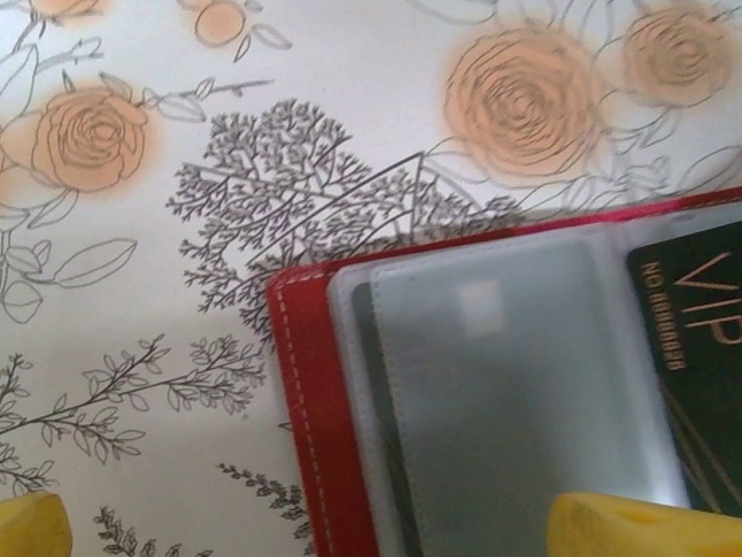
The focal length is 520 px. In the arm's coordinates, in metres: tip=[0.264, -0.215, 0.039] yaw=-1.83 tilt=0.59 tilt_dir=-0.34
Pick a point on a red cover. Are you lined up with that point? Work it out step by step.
Red cover: pixel (320, 412)
Where the gripper would land: (321, 493)
Gap right in the image ≈ 0.000 m
Gap up in the image ≈ 0.017 m
Image right, in the arm's axes = (cos(yaw), sin(yaw)) = (cos(-1.83), sin(-1.83)) = (-0.256, -0.967)
Image up, in the arm's axes = (-sin(yaw), cos(yaw)) = (0.967, -0.256)
Move = gap right × image right + gap up × image up = 0.000 × (-0.256, -0.967) + 0.017 × (0.967, -0.256) = (0.016, -0.004) m
Target = tip + move = (0.264, -0.215) + (0.016, -0.004) = (0.280, -0.219) m
Length of the move = √(0.016² + (-0.004)²) = 0.016 m
Lined up (within 0.02 m)? 0.016 < 0.02, so yes
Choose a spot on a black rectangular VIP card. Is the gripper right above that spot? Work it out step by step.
Black rectangular VIP card: pixel (686, 278)
Where the gripper would land: (321, 493)
Gap right in the image ≈ 0.079 m
Gap up in the image ≈ 0.045 m
Image right, in the arm's axes = (cos(yaw), sin(yaw)) = (cos(-1.83), sin(-1.83)) = (-0.256, -0.967)
Image up, in the arm's axes = (-sin(yaw), cos(yaw)) = (0.967, -0.256)
Move = gap right × image right + gap up × image up = 0.079 × (-0.256, -0.967) + 0.045 × (0.967, -0.256) = (0.023, -0.088) m
Target = tip + move = (0.264, -0.215) + (0.023, -0.088) = (0.287, -0.303) m
Length of the move = √(0.023² + (-0.088)²) = 0.091 m
Lined up (within 0.02 m)? 0.091 ≥ 0.02, so no
